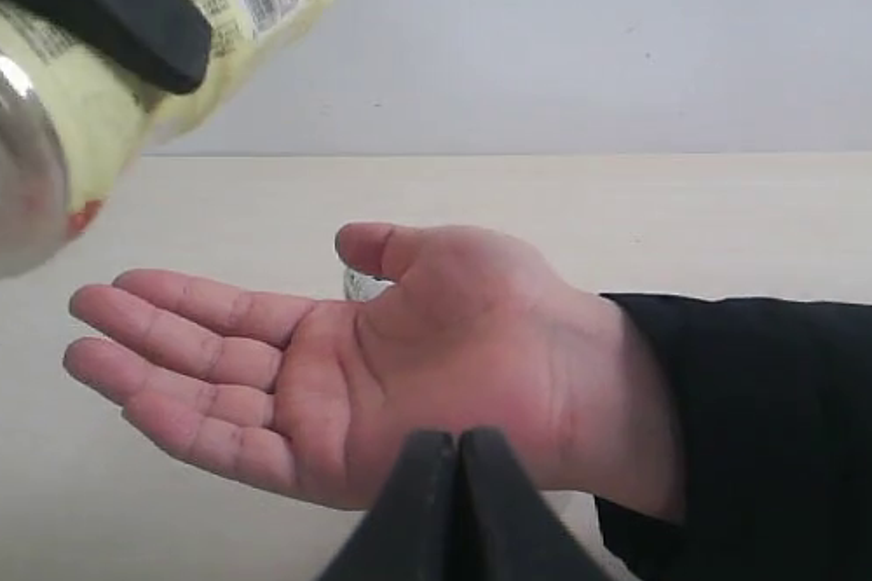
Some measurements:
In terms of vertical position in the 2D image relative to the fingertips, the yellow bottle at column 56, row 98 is further up.
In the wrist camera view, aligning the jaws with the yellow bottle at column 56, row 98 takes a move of 6.2 centimeters to the left and 4.9 centimeters up.
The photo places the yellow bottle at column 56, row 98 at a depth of 13.6 centimeters.
